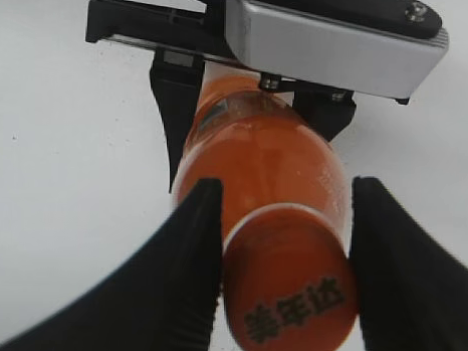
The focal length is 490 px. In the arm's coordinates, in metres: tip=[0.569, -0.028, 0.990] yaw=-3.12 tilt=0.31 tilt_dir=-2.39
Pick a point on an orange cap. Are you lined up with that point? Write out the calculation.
Orange cap: at (288, 282)
Going straight down, the gripper lands at: (290, 215)
Error right in the picture ≈ -0.006 m
Error up in the picture ≈ -0.004 m
Picture right, in the arm's axes = (cos(yaw), sin(yaw)) = (cos(-3.12), sin(-3.12)) = (-1.000, -0.022)
Picture up, in the arm's axes = (-sin(yaw), cos(yaw)) = (0.022, -1.000)
Move = error right * picture right + error up * picture up = -0.006 * (-1.000, -0.022) + (-0.004) * (0.022, -1.000) = (0.006, 0.004) m
New position = tip + move = (0.569, -0.028) + (0.006, 0.004) = (0.575, -0.024) m
Length of the move = sqrt(0.006^2 + 0.004^2) = 0.007 m
Lined up (within 0.02 m)? 0.007 < 0.02, so yes
